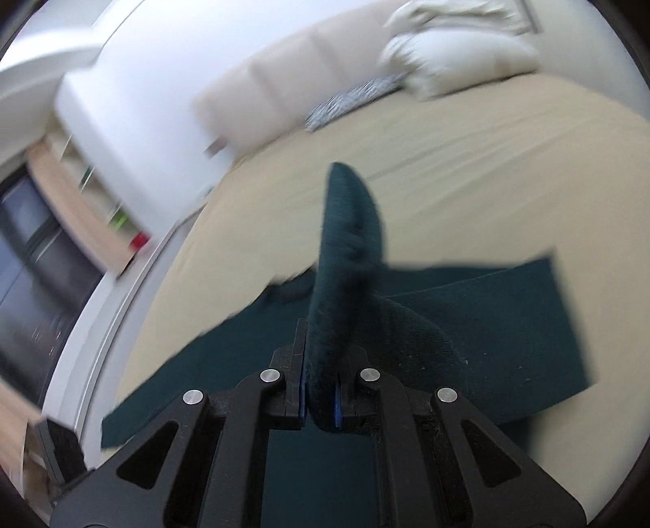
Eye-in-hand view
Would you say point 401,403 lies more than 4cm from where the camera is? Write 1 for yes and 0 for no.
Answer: 1
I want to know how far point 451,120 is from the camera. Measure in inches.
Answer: Somewhere near 24.0in.
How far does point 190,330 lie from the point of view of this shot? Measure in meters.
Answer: Around 0.499m.
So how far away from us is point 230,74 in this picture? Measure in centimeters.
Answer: Looks like 127.0cm.
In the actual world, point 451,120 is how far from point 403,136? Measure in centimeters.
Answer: 17.4cm
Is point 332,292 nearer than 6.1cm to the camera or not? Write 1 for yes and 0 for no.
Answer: 0
